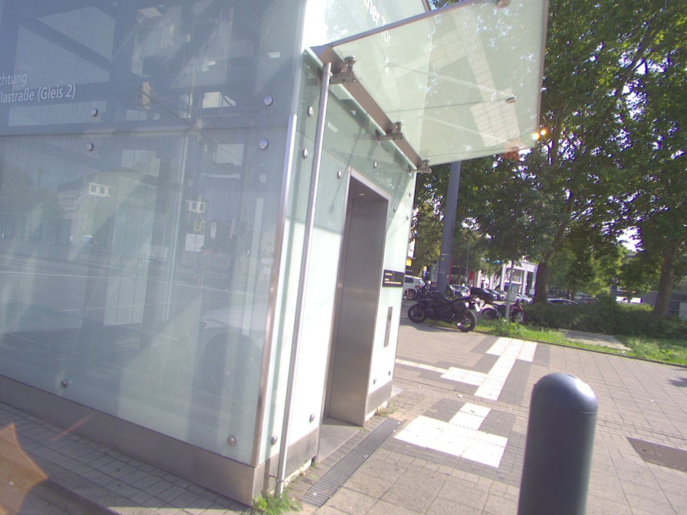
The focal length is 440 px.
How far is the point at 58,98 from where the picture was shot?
3.27m

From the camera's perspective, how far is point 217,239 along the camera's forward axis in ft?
8.62

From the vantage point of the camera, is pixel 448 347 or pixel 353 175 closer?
pixel 353 175

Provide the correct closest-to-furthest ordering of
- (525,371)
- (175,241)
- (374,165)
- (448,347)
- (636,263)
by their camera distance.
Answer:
(175,241)
(374,165)
(525,371)
(448,347)
(636,263)

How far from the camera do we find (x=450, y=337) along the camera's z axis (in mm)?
10948

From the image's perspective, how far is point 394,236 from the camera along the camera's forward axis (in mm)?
4428

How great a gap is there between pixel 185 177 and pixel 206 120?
366 millimetres

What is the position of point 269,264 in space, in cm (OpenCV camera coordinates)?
(-43, 4, 247)

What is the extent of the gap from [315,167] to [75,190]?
1.95 meters

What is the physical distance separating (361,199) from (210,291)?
2.07 meters

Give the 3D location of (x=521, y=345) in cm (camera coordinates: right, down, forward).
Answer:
(433, 208, 1080)

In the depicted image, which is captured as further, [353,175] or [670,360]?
[670,360]

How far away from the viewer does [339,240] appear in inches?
125

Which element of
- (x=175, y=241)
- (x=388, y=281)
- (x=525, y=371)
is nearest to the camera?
(x=175, y=241)

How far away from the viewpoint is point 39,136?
332 cm

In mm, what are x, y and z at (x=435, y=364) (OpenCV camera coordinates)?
(1602, 1809, 7692)

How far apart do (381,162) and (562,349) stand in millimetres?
9240

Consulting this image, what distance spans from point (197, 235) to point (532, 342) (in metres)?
11.0

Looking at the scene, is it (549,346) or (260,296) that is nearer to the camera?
(260,296)

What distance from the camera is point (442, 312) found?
12560 mm

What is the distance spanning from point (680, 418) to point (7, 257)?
8.24 m

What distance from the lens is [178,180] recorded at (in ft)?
9.13

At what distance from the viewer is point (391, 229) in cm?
418
